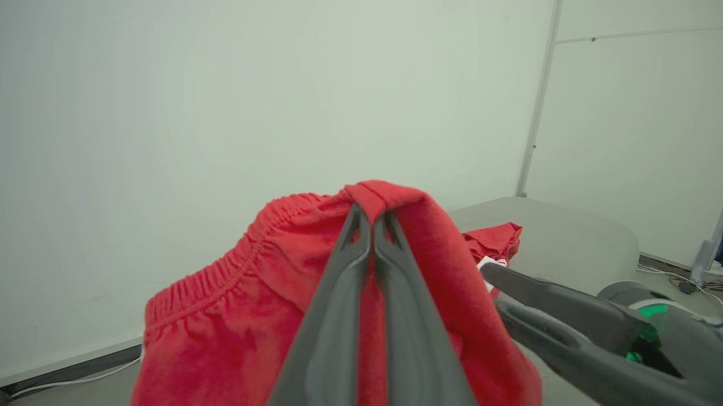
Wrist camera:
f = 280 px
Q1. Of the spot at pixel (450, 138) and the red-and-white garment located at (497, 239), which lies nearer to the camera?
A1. red-and-white garment located at (497, 239)

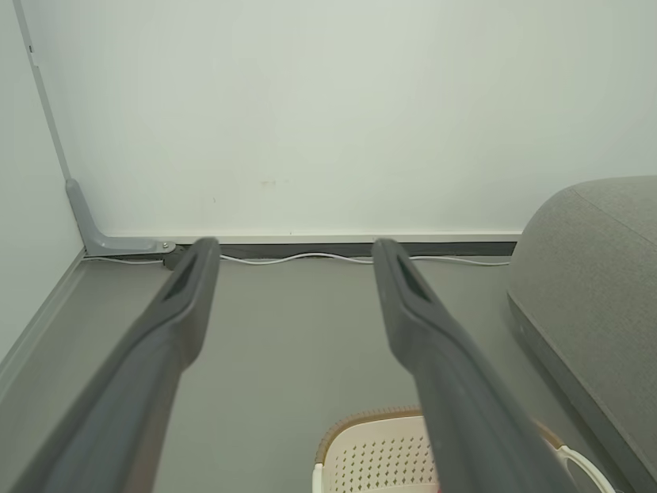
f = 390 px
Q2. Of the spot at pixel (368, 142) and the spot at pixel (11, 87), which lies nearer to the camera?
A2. spot at pixel (11, 87)

